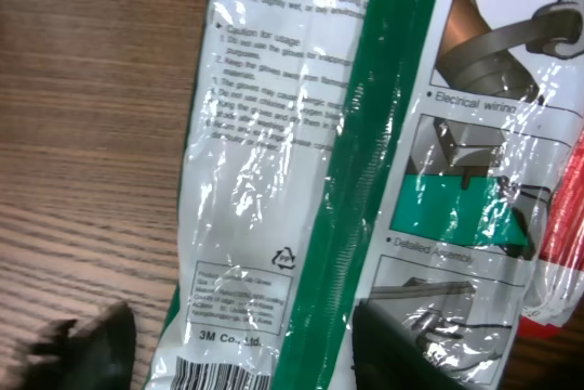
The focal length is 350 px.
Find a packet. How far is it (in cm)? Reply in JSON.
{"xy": [379, 147], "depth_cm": 11.5}
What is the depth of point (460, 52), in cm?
10.8
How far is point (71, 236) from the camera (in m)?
0.149
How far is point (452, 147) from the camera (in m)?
0.111
